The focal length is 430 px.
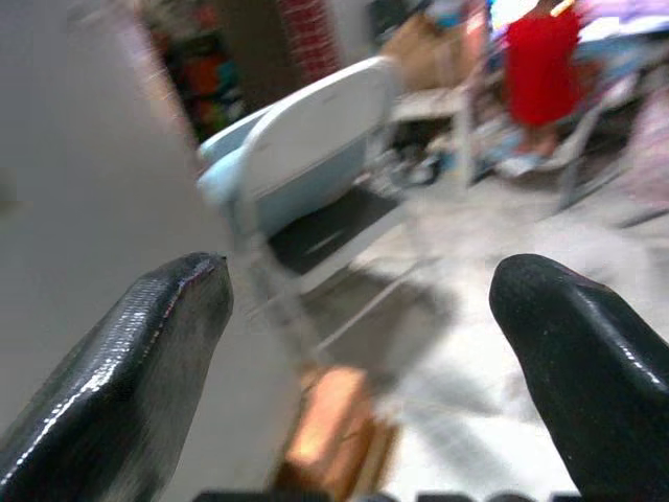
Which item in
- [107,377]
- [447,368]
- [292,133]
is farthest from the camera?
[447,368]

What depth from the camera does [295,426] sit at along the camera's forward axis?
0.810m

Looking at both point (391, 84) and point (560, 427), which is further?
point (391, 84)

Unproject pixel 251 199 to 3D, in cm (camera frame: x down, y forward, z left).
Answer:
(-9.7, 79.9, 16.2)

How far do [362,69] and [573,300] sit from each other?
0.808 m

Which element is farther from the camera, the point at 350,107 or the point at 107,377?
the point at 350,107

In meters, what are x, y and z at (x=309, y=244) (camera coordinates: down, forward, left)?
(-0.015, 0.950, 0.062)

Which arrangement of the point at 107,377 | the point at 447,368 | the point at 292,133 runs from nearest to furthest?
the point at 107,377 < the point at 292,133 < the point at 447,368

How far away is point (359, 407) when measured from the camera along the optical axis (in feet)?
2.874

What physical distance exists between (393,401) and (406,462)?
0.501 feet

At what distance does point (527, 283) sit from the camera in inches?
3.56

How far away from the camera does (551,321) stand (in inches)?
3.19

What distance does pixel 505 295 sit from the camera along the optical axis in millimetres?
99

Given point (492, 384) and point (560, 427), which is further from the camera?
point (492, 384)

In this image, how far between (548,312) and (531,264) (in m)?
0.015

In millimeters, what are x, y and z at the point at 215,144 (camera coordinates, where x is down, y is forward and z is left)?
(-257, 1026, 295)

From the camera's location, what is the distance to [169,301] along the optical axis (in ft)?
0.233

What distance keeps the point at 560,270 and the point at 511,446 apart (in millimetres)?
932

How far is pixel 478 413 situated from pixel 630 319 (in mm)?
982

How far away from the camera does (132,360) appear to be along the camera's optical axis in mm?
62

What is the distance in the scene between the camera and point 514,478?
821 millimetres

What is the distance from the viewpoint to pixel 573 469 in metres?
0.077

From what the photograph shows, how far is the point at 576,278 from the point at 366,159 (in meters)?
0.977
